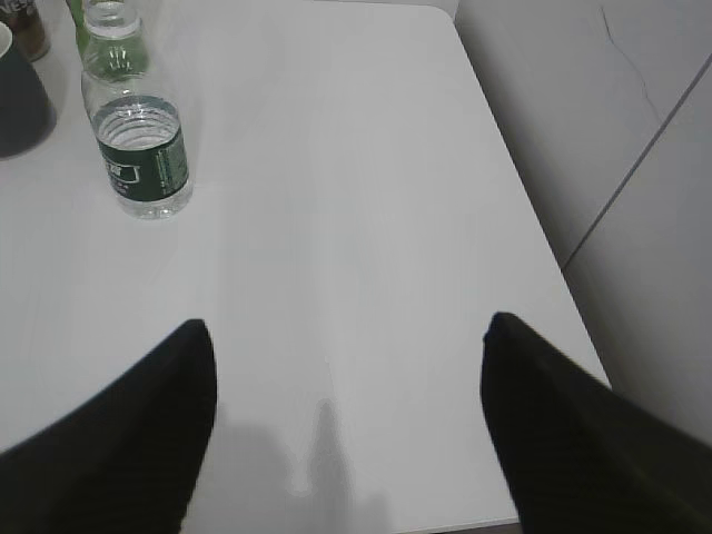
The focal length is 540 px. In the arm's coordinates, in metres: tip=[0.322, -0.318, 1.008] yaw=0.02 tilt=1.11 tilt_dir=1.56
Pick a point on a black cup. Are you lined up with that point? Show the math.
Black cup: at (26, 106)
Spot straight below the gripper: below the picture
Gap right in the picture ≈ -0.249 m
Gap up in the picture ≈ 0.323 m
Picture right, in the arm's axes = (cos(yaw), sin(yaw)) = (cos(0.02), sin(0.02)) = (1.000, 0.020)
Picture up, in the arm's axes = (-sin(yaw), cos(yaw)) = (-0.020, 1.000)
Move = gap right × picture right + gap up × picture up = -0.249 × (1.000, 0.020) + 0.323 × (-0.020, 1.000) = (-0.255, 0.318) m
New position = tip + move = (0.322, -0.318) + (-0.255, 0.318) = (0.067, 0.000) m
Distance to move = √((-0.255)² + 0.318²) = 0.408 m
Lined up (within 0.02 m)? 0.408 ≥ 0.02, so no
